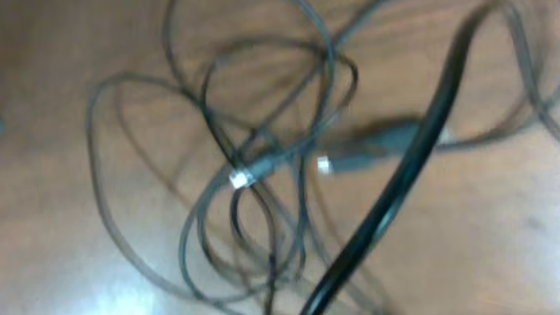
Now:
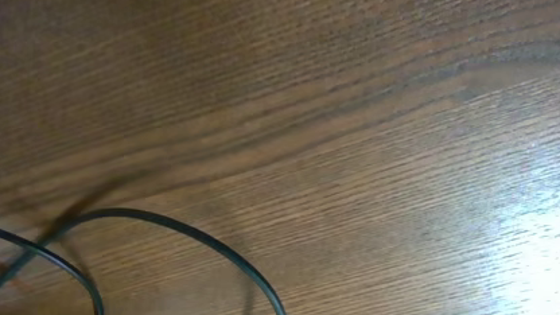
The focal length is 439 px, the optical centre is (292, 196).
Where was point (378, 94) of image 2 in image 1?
out of view
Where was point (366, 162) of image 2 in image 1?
out of view
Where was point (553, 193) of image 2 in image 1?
out of view
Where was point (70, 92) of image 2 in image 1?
out of view
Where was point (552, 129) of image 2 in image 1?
out of view
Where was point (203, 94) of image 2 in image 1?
out of view
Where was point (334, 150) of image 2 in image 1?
out of view
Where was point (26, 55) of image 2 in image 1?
out of view
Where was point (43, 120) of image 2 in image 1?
out of view
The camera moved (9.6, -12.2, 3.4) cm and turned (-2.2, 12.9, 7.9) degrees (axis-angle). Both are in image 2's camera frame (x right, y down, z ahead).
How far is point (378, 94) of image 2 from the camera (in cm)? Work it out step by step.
In image 1: out of view, so can't triangulate
Depth ~ 18.1 cm
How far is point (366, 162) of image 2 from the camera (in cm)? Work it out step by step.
In image 1: out of view, so can't triangulate
Depth ~ 19.1 cm
